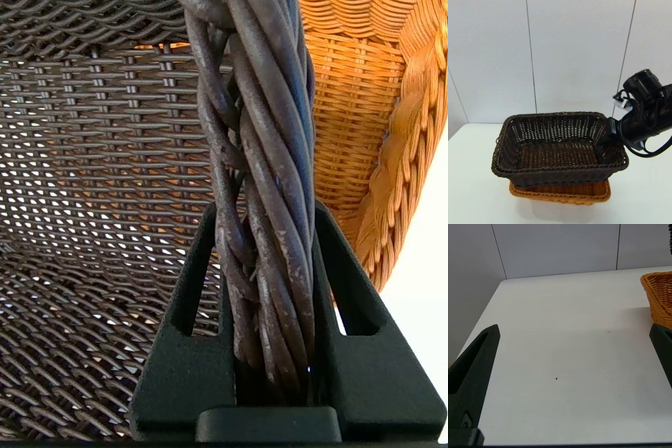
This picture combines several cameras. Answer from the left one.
Looking at this photo, what's the depth of the spot at pixel column 418, row 329, in millimeters? Number only.
315

What depth would a depth sensor at the camera report for the spot at pixel column 188, row 168, in millimeters? Number only.
217

Does the spot at pixel column 210, row 60 appear closer to the camera than the spot at pixel column 136, row 117 in this picture?
yes

So how far away from us is the spot at pixel column 157, row 140 in this picture, in millimeters? Number only.
219

Estimate, in the real 3D scene, the distance from the spot at pixel column 170, row 97 to the spot at pixel column 188, row 168. [millimeters] Number only.
38

